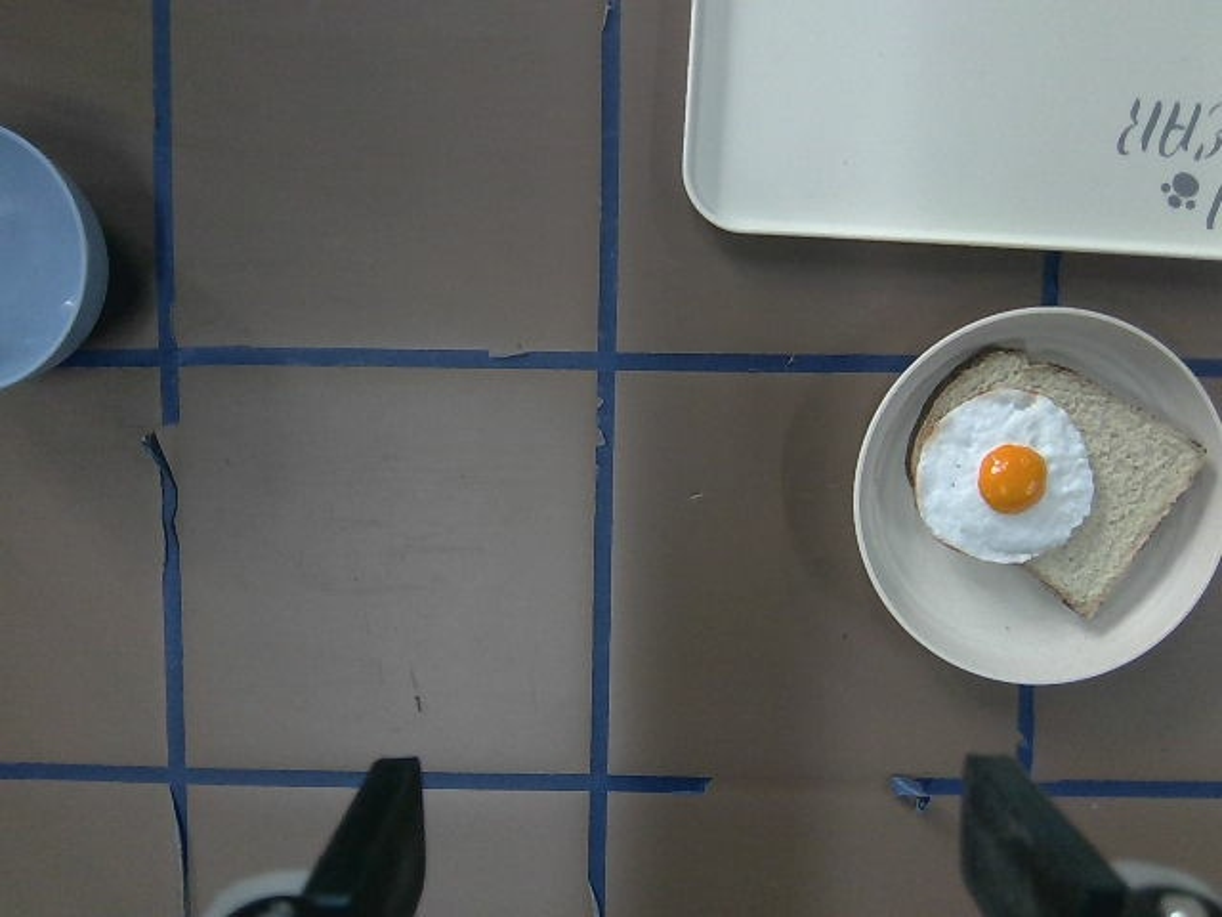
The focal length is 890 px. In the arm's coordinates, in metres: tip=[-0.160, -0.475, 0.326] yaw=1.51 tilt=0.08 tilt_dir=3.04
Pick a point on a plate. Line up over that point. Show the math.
Plate: pixel (990, 619)
Going straight down, the gripper lands at: (642, 544)
Offset right in the image ≈ 0.191 m
Offset up in the image ≈ -0.044 m
Image right, in the arm's axes = (cos(yaw), sin(yaw)) = (cos(1.51), sin(1.51)) = (0.061, 0.998)
Image up, in the arm's axes = (-sin(yaw), cos(yaw)) = (-0.998, 0.061)
Move = offset right × image right + offset up × image up = 0.191 × (0.061, 0.998) + (-0.044) × (-0.998, 0.061) = (0.056, 0.188) m
New position = tip + move = (-0.160, -0.475) + (0.056, 0.188) = (-0.104, -0.287) m
Distance to move = √(0.056² + 0.188²) = 0.196 m
Lined up to begin with (within 0.02 m)? 0.196 ≥ 0.02, so no
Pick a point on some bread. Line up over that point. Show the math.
Bread: pixel (1142, 463)
Going straight down, the gripper lands at: (642, 544)
Offset right in the image ≈ 0.263 m
Offset up in the image ≈ 0.041 m
Image right, in the arm's axes = (cos(yaw), sin(yaw)) = (cos(1.51), sin(1.51)) = (0.061, 0.998)
Image up, in the arm's axes = (-sin(yaw), cos(yaw)) = (-0.998, 0.061)
Move = offset right × image right + offset up × image up = 0.263 × (0.061, 0.998) + 0.041 × (-0.998, 0.061) = (-0.025, 0.265) m
New position = tip + move = (-0.160, -0.475) + (-0.025, 0.265) = (-0.185, -0.210) m
Distance to move = √((-0.025)² + 0.265²) = 0.266 m
Lined up to begin with (within 0.02 m)? 0.266 ≥ 0.02, so no
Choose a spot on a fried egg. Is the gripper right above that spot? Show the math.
Fried egg: pixel (1003, 467)
Going straight down, the gripper lands at: (642, 544)
Offset right in the image ≈ 0.185 m
Offset up in the image ≈ 0.041 m
Image right, in the arm's axes = (cos(yaw), sin(yaw)) = (cos(1.51), sin(1.51)) = (0.061, 0.998)
Image up, in the arm's axes = (-sin(yaw), cos(yaw)) = (-0.998, 0.061)
Move = offset right × image right + offset up × image up = 0.185 × (0.061, 0.998) + 0.041 × (-0.998, 0.061) = (-0.030, 0.187) m
New position = tip + move = (-0.160, -0.475) + (-0.030, 0.187) = (-0.190, -0.288) m
Distance to move = √((-0.030)² + 0.187²) = 0.189 m
Lined up (within 0.02 m)? 0.189 ≥ 0.02, so no
